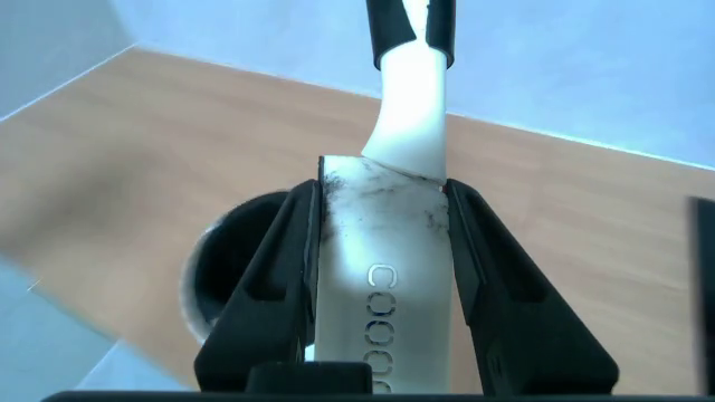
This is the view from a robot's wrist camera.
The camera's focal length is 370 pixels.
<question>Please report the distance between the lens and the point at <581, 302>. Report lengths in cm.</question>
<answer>It's roughly 43.5cm from the lens.</answer>
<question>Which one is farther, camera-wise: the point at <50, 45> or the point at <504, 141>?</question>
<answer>The point at <50, 45> is further.</answer>
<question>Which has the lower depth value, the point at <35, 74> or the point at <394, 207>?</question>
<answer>The point at <394, 207> is closest.</answer>
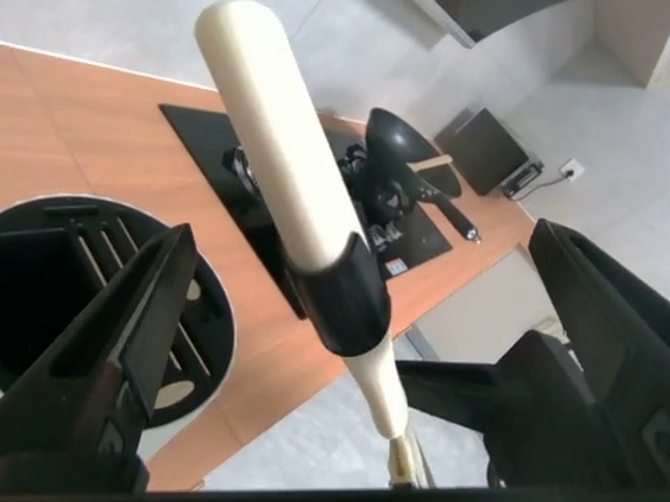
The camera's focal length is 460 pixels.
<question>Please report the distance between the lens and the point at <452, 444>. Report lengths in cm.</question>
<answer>It's roughly 197.5cm from the lens.</answer>
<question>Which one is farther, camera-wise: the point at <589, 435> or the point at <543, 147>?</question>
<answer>The point at <543, 147> is further.</answer>
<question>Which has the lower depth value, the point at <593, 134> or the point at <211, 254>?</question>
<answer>The point at <211, 254> is closest.</answer>
